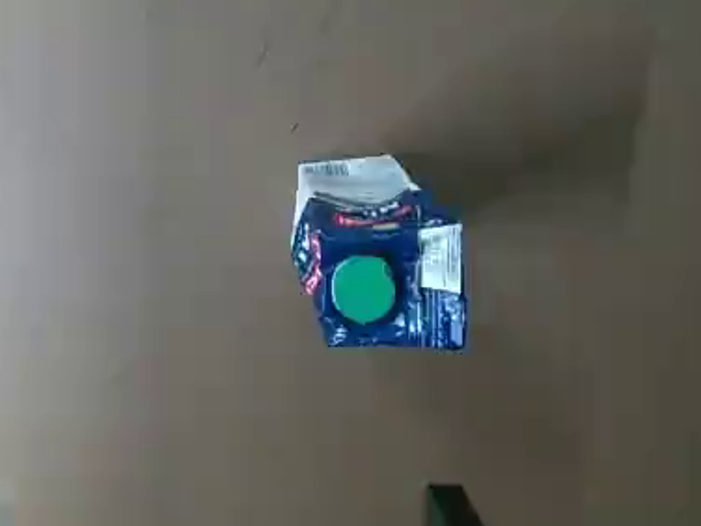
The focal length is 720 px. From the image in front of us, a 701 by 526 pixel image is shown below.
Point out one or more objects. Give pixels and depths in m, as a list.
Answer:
- milk carton [379, 276]: 0.370 m

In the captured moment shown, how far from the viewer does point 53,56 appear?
49.8cm

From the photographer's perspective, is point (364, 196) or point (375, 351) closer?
point (364, 196)

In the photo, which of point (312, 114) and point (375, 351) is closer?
point (312, 114)

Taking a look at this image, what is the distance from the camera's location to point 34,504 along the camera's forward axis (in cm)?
58.6

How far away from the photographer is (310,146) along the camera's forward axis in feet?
1.76

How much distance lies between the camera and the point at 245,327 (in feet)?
1.86

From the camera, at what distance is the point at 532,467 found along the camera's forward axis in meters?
0.62

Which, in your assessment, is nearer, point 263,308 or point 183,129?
point 183,129

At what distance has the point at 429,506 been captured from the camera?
0.452ft

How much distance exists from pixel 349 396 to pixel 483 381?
10.8 centimetres

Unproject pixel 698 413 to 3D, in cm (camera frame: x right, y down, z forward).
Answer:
(27.8, 12.1, 62.5)

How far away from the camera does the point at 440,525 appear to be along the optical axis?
12.8cm

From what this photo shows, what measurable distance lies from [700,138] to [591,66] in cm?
10.0

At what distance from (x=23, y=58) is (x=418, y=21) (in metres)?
0.29

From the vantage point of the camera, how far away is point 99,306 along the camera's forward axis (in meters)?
0.55

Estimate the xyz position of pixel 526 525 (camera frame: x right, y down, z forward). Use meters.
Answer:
(0.146, 0.220, 0.638)

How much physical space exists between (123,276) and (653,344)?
0.42m
